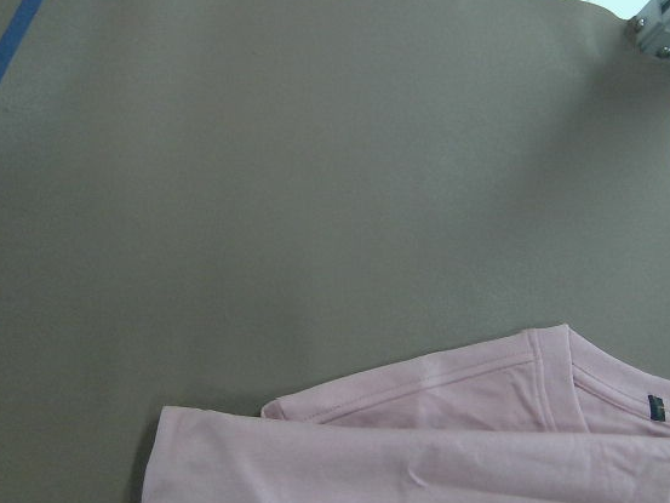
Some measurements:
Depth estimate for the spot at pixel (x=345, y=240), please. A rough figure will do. I'd estimate 29 centimetres.
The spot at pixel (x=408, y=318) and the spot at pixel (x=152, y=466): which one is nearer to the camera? The spot at pixel (x=152, y=466), it seems.
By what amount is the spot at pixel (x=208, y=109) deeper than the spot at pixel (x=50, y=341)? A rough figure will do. 6 centimetres.
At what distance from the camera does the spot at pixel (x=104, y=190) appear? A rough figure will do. 27 centimetres or so.
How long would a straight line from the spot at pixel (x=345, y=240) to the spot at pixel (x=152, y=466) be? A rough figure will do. They're about 13 centimetres apart.
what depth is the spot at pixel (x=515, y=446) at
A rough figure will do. 26 centimetres, roughly.
